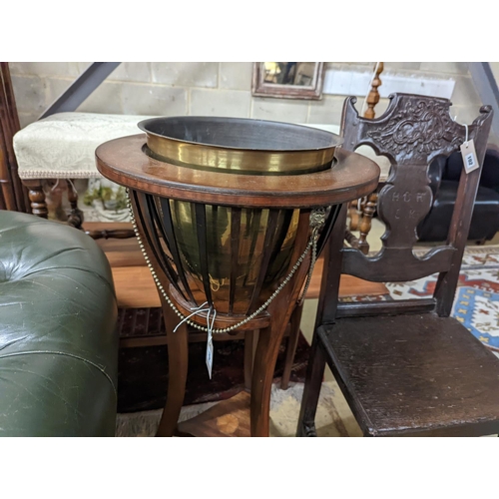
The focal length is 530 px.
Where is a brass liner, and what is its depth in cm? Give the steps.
Location: (237, 155)
Opposite edges: (147, 139), (332, 153)
Apparent size = √((332 - 147)² + (153 - 139)²) = 186 px
Physical size ≈ 24.3 cm
Depth = focal length × physical size / apparent size = 530 × 24.3 / 186 = 69.2 cm
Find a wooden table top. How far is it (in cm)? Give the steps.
Location: (232, 184)
Opposite edges: (98, 168), (373, 190)
Apparent size = √((373 - 98)² + (190 - 168)²) = 276 px
Physical size ≈ 34.1 cm
Depth = focal length × physical size / apparent size = 530 × 34.1 / 276 = 65.5 cm
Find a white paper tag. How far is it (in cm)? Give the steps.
Location: (210, 353)
Opposite edges: (210, 330), (210, 378)
Apparent size = 378 - 330 = 48 px
Physical size ≈ 7.5 cm
Depth = focal length × physical size / apparent size = 530 × 7.5 / 48 = 82.8 cm
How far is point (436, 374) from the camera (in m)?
0.892
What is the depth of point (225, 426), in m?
1.063
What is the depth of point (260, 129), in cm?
90.0
